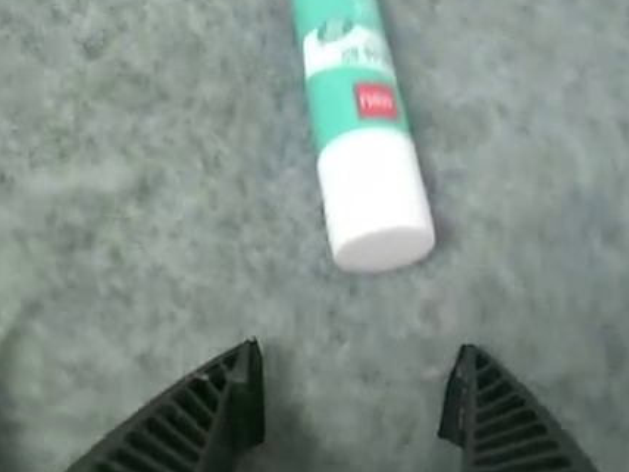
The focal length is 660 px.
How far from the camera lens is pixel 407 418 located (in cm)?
14.4

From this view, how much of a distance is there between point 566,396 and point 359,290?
52mm

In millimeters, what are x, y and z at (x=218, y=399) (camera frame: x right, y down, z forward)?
(-16, 28, 113)

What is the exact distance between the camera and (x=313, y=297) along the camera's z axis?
0.515 ft

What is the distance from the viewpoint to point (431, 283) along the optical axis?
158 millimetres

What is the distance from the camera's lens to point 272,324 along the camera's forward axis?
0.506 feet

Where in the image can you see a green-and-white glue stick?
[356, 91]

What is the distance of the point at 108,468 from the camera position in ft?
0.307

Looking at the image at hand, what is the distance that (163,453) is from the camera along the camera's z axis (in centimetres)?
9.9

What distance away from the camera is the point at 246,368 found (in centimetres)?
11.9

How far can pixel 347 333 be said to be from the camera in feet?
0.503

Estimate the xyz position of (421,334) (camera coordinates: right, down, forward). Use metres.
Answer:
(0.025, 0.023, 0.153)

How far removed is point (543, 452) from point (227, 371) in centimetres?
5.5
